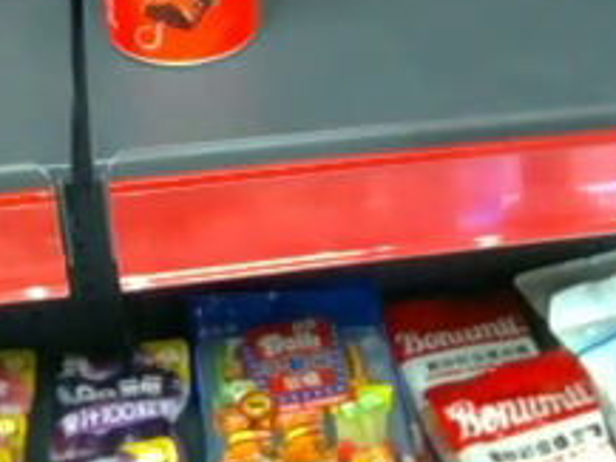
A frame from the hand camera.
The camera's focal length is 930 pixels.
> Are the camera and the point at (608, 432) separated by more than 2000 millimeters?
No.
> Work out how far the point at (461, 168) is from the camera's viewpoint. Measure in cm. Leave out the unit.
33.6
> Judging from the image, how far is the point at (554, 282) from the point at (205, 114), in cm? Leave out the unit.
49.6
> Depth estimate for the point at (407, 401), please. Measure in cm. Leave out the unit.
73.1
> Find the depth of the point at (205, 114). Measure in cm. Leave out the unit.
34.8
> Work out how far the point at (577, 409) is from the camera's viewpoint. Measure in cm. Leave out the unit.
70.6
